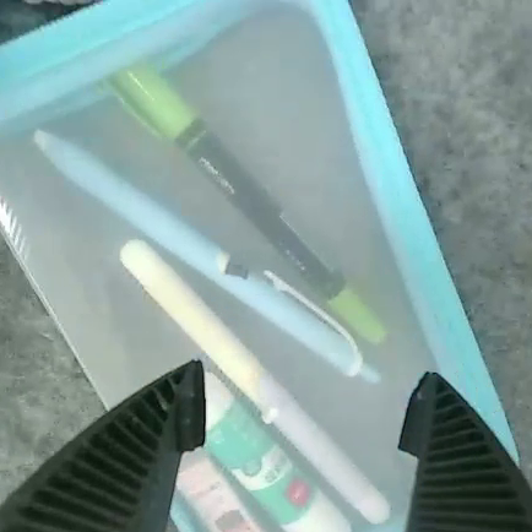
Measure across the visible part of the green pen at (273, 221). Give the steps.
True size ≈ 13.0 cm
Endpoints: (122, 70), (385, 333)
Apparent size = √((385 - 122)² + (333 - 70)²) = 372 px
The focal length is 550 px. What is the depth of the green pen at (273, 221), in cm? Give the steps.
Distance from the camera = focal length × true size / apparent size = 550 × 13.0 / 372 = 19.2 cm
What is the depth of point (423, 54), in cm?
19.1
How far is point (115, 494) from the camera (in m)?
0.091
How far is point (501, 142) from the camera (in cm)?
19.9
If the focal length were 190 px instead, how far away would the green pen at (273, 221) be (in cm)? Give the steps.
Distance from the camera = focal length × true size / apparent size = 190 × 13.0 / 372 = 6.6 cm
